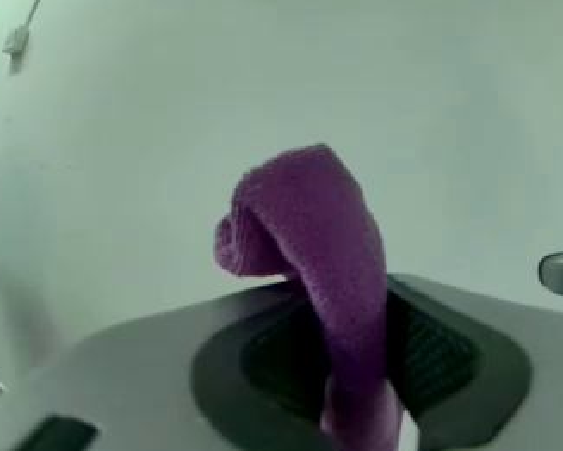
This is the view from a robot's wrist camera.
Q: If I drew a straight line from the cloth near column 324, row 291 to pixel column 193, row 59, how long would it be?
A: 57.0 centimeters
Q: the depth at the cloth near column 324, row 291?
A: 9.3 centimeters
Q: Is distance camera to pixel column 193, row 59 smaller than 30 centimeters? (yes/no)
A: no
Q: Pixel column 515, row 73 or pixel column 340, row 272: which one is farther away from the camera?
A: pixel column 515, row 73
